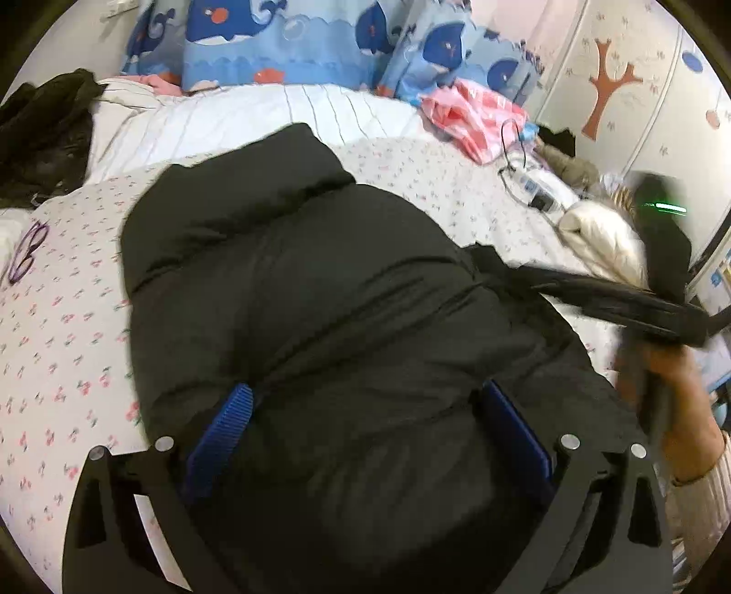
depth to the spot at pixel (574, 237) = 47.7 centimeters
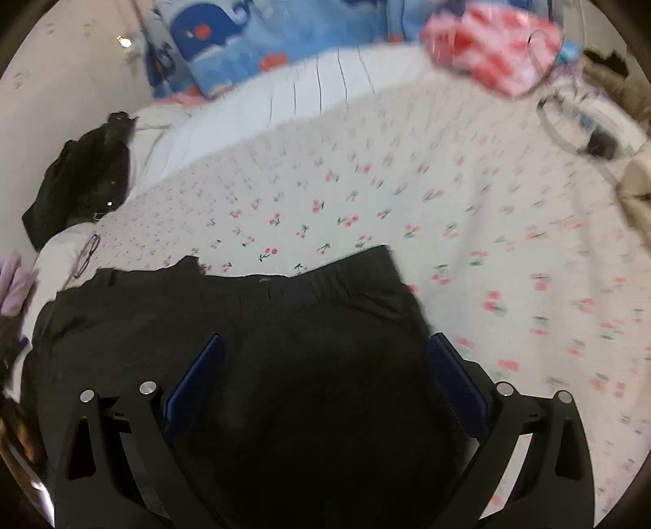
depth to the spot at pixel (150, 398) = 5.9 centimeters
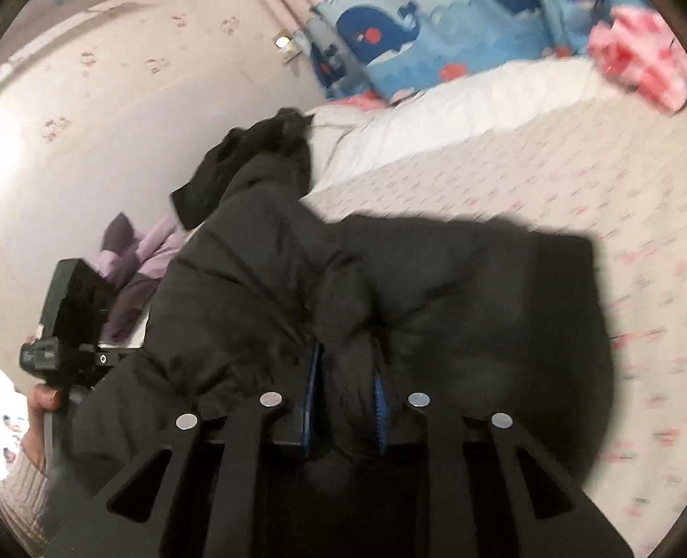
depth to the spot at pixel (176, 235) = 57.1 centimeters
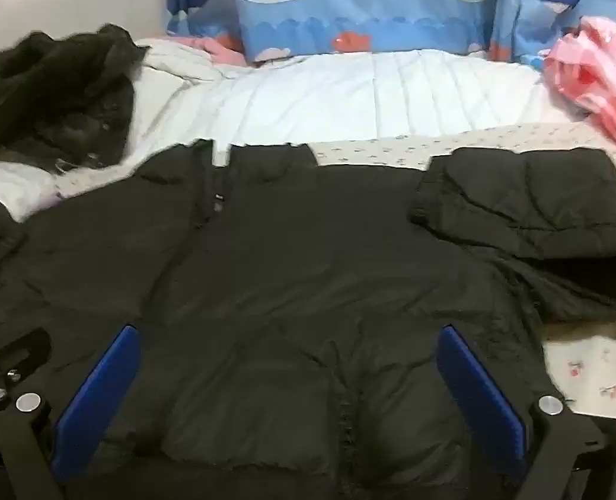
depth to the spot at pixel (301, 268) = 30.8 centimeters
